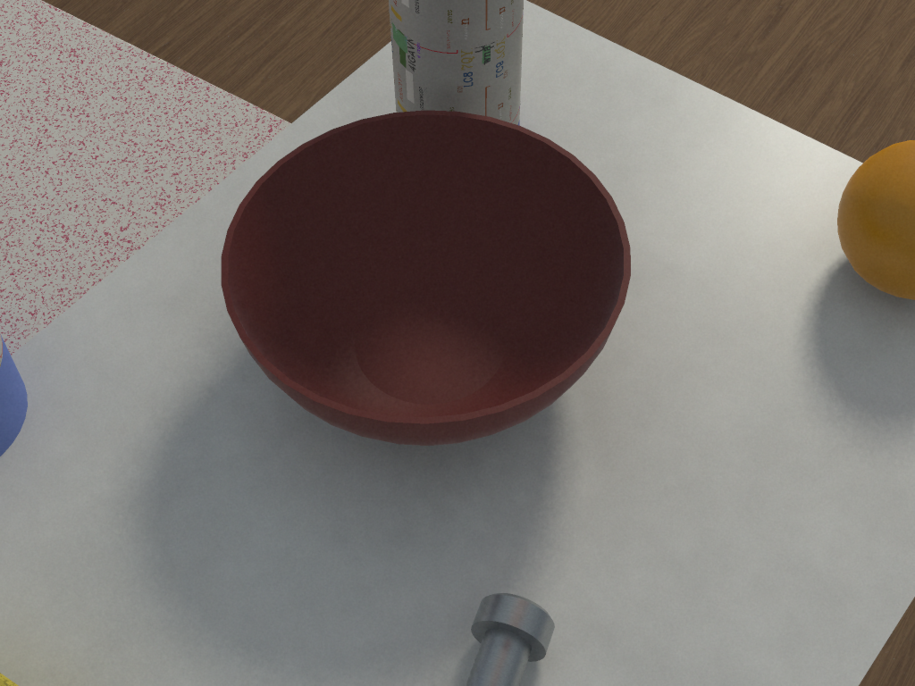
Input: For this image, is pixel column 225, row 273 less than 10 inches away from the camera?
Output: no
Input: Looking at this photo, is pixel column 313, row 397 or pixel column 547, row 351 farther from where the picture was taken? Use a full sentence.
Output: Between pixel column 313, row 397 and pixel column 547, row 351, the one lying at greater depth is pixel column 547, row 351.
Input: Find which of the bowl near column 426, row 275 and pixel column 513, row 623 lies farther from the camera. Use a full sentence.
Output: Of the bowl near column 426, row 275 and pixel column 513, row 623, the more remote from the camera is the bowl near column 426, row 275.
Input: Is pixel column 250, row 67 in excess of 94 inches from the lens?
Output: no
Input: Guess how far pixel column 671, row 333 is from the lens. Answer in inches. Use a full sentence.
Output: The scene depth at pixel column 671, row 333 is 24.9 inches.
